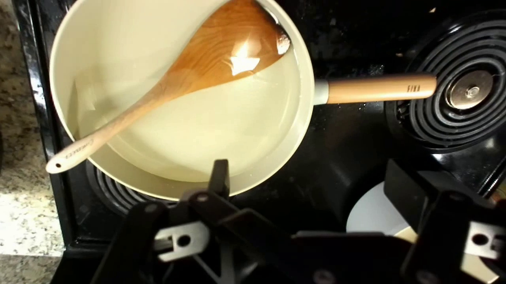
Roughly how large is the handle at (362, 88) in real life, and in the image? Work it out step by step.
Actual size: about 15.7 cm
Endpoints: (315, 91), (436, 85)
Size in the image = sqrt((436 - 315)^2 + (91 - 85)^2) = 121 px
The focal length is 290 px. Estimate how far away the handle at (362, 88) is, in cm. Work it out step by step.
Distance = focal length * actual size / size in the image = 290 * 15.7 / 121 = 37.6 cm
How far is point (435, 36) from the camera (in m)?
0.385
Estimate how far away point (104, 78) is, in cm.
35.2
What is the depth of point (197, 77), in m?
0.344
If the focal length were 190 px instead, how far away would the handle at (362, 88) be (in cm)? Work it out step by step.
Distance = focal length * actual size / size in the image = 190 * 15.7 / 121 = 24.7 cm
